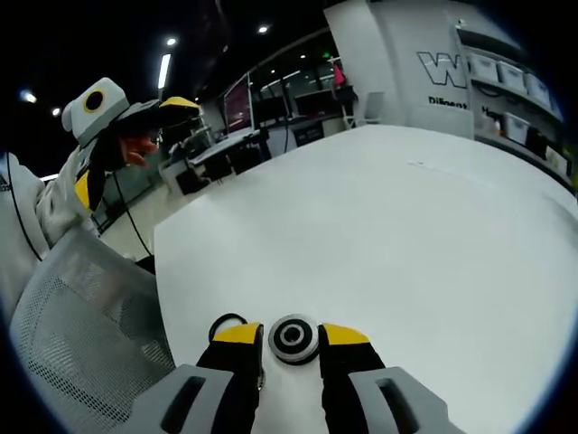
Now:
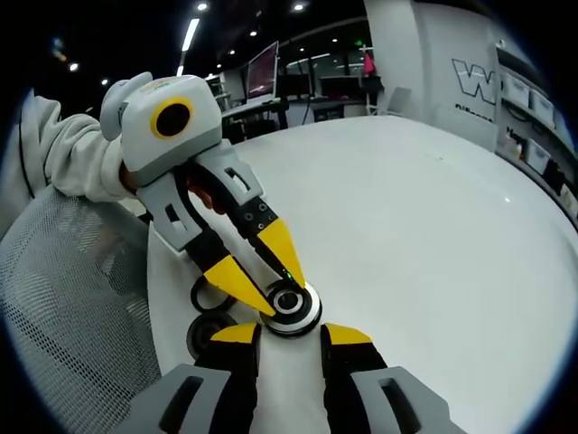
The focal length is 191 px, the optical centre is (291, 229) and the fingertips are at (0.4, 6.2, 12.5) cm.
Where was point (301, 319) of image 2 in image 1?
[304, 348]
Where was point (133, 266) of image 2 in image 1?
[142, 313]
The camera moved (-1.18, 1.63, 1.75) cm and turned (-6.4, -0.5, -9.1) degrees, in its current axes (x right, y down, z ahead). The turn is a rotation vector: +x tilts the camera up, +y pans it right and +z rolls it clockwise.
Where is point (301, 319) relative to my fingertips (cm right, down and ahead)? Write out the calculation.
Match in image 1: (304, 348)
Lens distortion: too large to triangulate
Depth by eye ≈ 11.2 cm
Right of the camera ≈ 0.7 cm
Down from the camera ≈ 5.7 cm
From the fingertips = (right, down, depth) − fingertips = (0.7, 5.7, 11.2) − (0.4, 6.2, 12.5) = (0.3, -0.5, -1.3) cm
Between the fingers? yes
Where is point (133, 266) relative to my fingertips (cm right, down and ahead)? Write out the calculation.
Match in image 1: (142, 313)
Lens distortion: too large to triangulate
Depth by eye ≈ 18.4 cm
Right of the camera ≈ -20.8 cm
Down from the camera ≈ 4.9 cm
From the fingertips = (right, down, depth) − fingertips = (-20.8, 4.9, 18.4) − (0.4, 6.2, 12.5) = (-21.2, -1.3, 5.9) cm
Between the fingers? no
